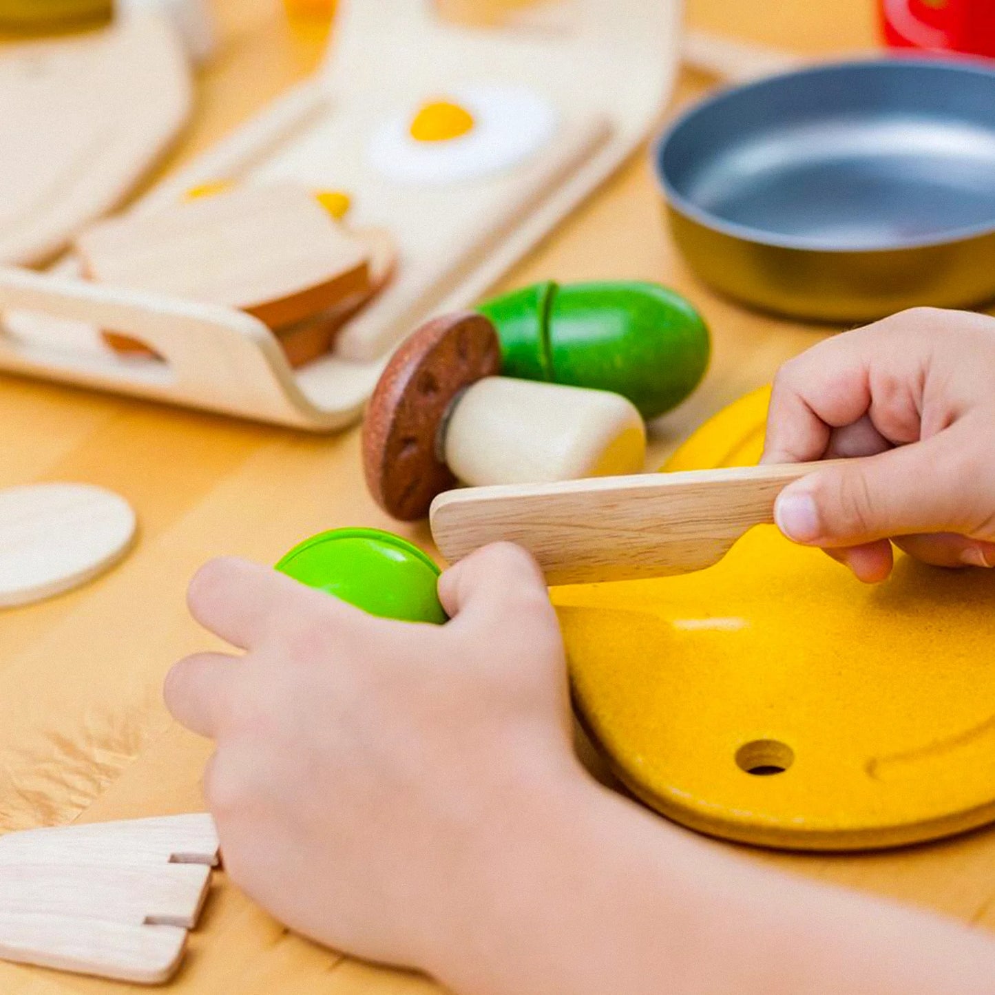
Operator: Width of the wooden toy knife at [615, 520] please. Tell me briefly.
Robot: Close to 2.1 cm.
Operator: Is the toy bread slice at [235, 254] nearer the camera than the wooden toy mushroom at [483, 421], or is it the reverse? Tell me briefly.
Robot: The wooden toy mushroom is nearer.
Operator: The length of the wooden toy mushroom at [483, 421] is what? Tell me briefly.
Robot: I make the wooden toy mushroom at [483, 421] about 6.5 cm.
Operator: What's the physical length of the toy bread slice at [235, 254]? Tell me briefly.
Robot: 8.0 cm, roughly.
